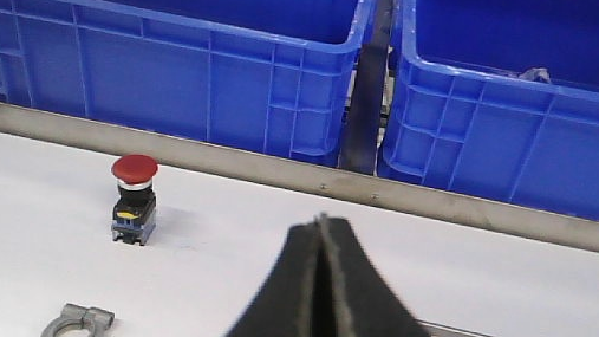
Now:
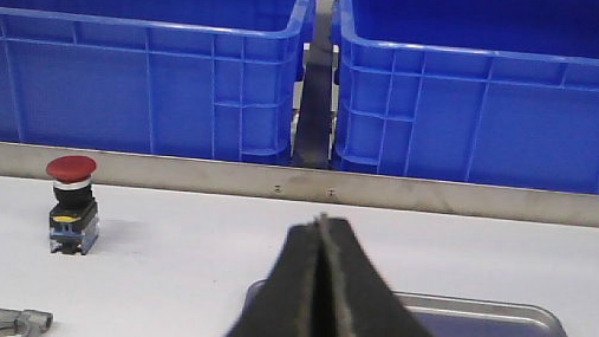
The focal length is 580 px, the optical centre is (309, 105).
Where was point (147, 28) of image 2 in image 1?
[211, 31]
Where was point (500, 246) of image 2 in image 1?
[534, 273]
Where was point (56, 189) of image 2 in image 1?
[120, 188]
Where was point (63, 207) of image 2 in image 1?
[125, 203]
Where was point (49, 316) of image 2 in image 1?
[111, 315]
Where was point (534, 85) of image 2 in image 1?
[594, 123]
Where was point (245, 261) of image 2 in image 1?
hidden
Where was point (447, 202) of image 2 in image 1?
[487, 219]
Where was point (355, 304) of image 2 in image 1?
on the gripper
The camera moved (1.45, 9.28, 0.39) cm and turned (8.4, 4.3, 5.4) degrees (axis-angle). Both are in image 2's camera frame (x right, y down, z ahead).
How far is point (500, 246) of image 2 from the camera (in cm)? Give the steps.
Same point in image 1: (534, 273)
Lens distortion: small
Without the rotation = (534, 273) rotated by (-8.4, -4.3, -5.4) degrees = (515, 343)
Parallax in y = 343 - 246 = 97 px
Pixels from centre = 343 - 105 = 238 px
Depth = (focal length * move down - pixels from centre * move ahead) / parallax = (580 * 9.28 - 238 * 0.39) / 97 = (5382.4 - 92.82) / 97 = 5289.58 / 97 = 54.5 cm
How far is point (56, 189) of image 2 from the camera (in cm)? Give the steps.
Same point in image 1: (120, 188)
Lens distortion: small
Without the rotation = (120, 188) rotated by (-8.4, -4.3, -5.4) degrees = (76, 302)
Parallax in y = 302 - 189 = 113 px
Pixels from centre = 302 - 105 = 197 px
Depth = (focal length * move down - pixels from centre * move ahead) / parallax = (580 * 9.28 - 197 * 0.39) / 113 = (5382.4 - 76.83) / 113 = 5305.57 / 113 = 47.0 cm
